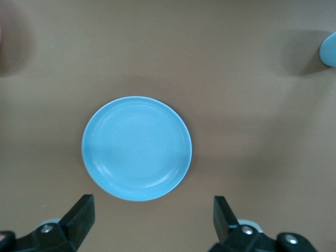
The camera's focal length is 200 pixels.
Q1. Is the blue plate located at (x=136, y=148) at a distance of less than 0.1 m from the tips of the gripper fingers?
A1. No

